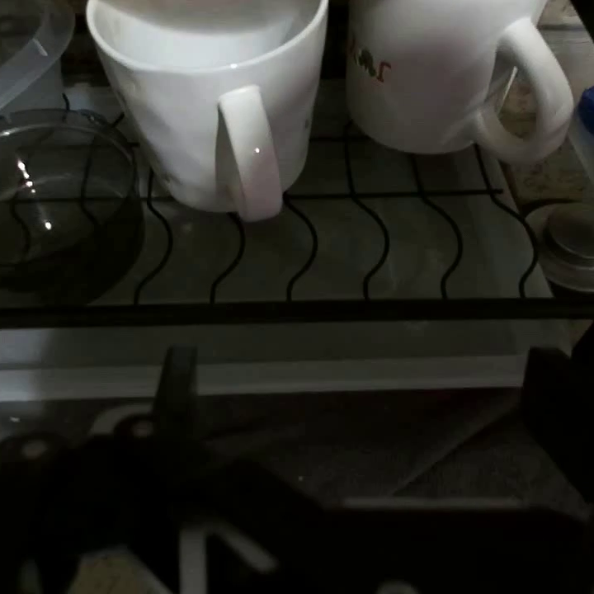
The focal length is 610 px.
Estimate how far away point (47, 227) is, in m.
0.33
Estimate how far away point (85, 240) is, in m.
0.27
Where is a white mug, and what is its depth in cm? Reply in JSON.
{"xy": [427, 46], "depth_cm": 28.6}
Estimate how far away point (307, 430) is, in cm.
29.7
